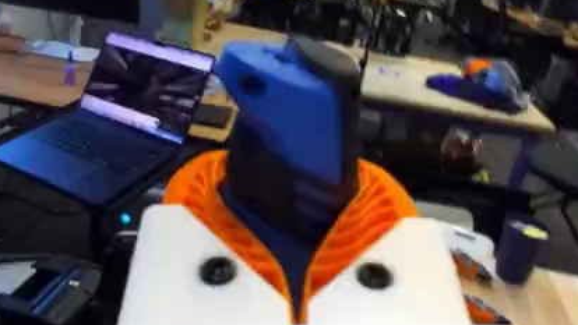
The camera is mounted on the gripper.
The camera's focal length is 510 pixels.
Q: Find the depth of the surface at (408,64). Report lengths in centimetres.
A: It's roughly 299.8 centimetres from the lens.
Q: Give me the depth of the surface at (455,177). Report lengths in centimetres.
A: It's 217.9 centimetres away.
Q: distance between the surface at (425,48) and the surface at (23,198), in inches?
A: The distance is about 172.2 inches.
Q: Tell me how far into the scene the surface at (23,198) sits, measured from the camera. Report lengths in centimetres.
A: Roughly 238.2 centimetres.
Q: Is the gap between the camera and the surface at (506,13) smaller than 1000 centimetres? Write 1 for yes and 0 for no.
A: 1
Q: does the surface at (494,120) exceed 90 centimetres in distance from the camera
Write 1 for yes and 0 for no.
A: 1
